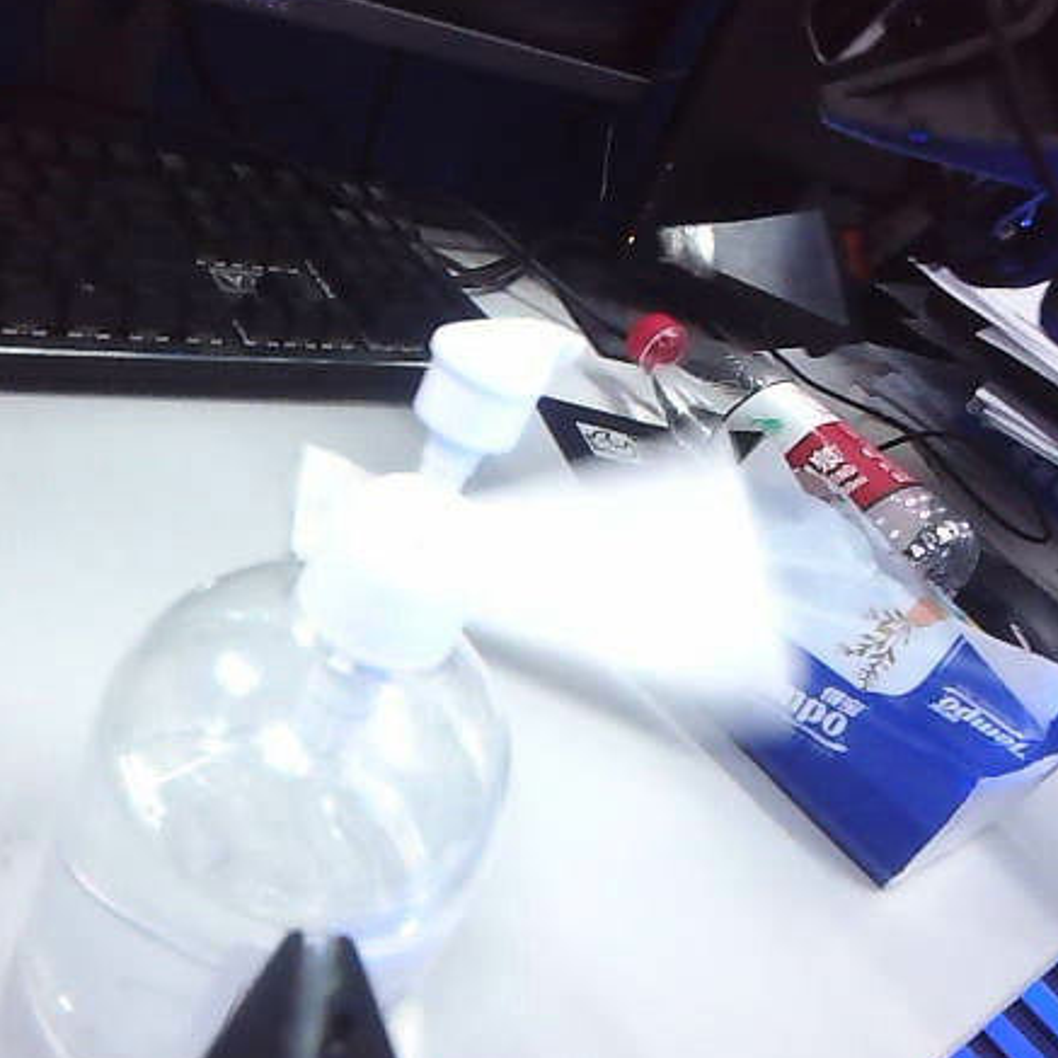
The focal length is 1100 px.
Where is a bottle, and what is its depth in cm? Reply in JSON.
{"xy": [713, 388], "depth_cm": 65.6}
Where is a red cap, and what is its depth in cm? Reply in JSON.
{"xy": [659, 340], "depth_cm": 60.9}
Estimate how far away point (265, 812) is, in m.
0.18
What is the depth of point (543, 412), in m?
0.57
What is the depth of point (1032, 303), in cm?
62.6
